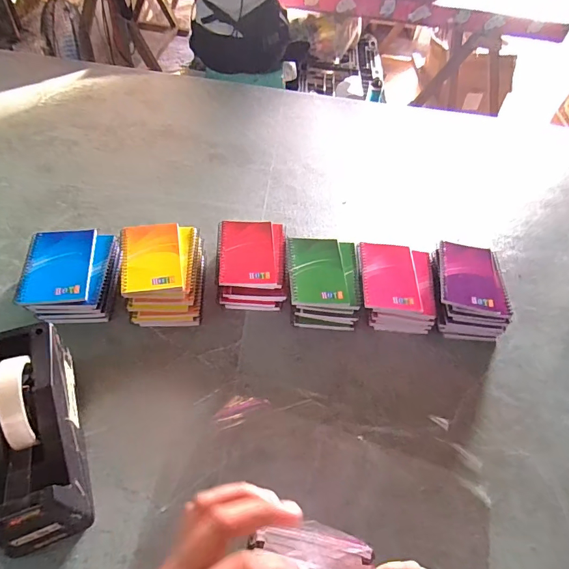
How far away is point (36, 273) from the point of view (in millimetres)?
567

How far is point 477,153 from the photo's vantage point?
105.8cm

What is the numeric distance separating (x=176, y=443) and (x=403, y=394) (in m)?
0.287

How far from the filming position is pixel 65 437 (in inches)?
16.11

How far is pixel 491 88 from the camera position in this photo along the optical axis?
7.377ft

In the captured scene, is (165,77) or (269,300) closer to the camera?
(269,300)

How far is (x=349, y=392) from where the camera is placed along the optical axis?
0.533m

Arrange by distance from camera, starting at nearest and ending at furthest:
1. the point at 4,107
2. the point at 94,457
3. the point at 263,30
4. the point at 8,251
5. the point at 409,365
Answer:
the point at 94,457 → the point at 409,365 → the point at 8,251 → the point at 4,107 → the point at 263,30

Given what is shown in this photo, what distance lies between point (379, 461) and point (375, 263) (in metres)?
0.286

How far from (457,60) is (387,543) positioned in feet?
8.576

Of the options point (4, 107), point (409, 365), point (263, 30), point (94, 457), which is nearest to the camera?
point (94, 457)

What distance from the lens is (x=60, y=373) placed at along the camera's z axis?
0.443 meters

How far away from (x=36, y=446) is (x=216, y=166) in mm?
630

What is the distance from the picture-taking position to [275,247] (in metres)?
0.638

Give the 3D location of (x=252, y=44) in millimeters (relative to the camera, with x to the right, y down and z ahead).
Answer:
(-129, -981, 1684)

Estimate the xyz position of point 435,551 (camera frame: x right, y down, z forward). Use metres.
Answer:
(0.161, 0.283, 0.438)

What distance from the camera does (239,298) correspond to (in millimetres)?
597

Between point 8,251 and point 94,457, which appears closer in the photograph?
point 94,457

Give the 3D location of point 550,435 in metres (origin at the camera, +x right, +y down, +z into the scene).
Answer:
(0.343, 0.195, 0.532)

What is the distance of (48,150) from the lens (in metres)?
0.834

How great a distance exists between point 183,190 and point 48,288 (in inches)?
13.02

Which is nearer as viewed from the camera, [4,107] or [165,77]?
[4,107]

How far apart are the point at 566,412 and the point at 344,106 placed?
92.0 cm
